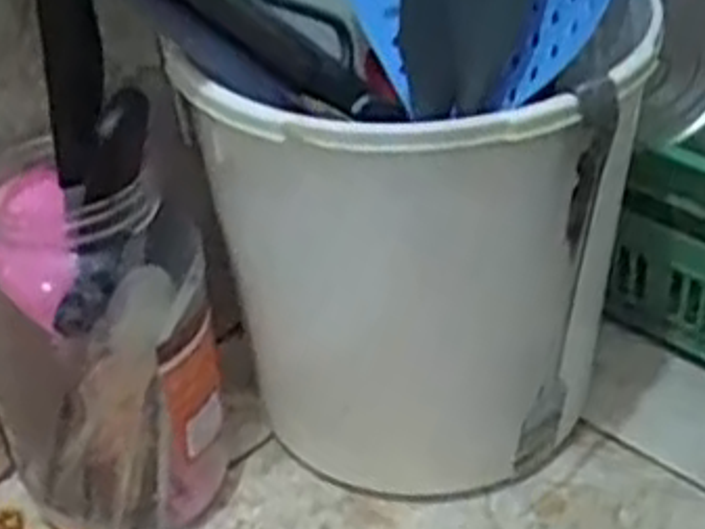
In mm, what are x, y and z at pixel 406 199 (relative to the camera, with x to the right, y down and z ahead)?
(23, -28, 517)

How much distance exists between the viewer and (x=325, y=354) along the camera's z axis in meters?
0.610

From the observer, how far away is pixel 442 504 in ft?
2.153

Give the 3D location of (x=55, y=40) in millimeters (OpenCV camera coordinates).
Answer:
(-135, -102, 559)

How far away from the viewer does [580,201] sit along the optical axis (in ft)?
1.779

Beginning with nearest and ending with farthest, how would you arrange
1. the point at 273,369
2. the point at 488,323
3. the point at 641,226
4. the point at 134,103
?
the point at 134,103
the point at 488,323
the point at 273,369
the point at 641,226

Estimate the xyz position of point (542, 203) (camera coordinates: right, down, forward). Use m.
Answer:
(0.083, -0.026, 0.529)

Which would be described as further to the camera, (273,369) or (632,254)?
(632,254)

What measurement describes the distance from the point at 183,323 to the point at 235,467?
143mm

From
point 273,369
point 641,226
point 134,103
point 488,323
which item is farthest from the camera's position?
point 641,226

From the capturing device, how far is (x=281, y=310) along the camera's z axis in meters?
0.600

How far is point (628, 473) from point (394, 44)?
269 millimetres

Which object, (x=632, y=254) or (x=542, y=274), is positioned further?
(x=632, y=254)

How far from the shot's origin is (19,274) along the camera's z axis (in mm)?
566

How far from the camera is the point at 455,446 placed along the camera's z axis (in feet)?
2.101

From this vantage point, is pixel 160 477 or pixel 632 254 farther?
pixel 632 254

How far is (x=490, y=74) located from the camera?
2.182 feet

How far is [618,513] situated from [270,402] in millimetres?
199

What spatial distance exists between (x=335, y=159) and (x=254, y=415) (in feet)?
0.824

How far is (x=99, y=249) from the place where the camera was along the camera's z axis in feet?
1.810

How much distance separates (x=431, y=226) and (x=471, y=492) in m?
0.193

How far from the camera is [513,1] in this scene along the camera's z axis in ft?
2.046

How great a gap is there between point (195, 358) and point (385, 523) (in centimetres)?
14.4
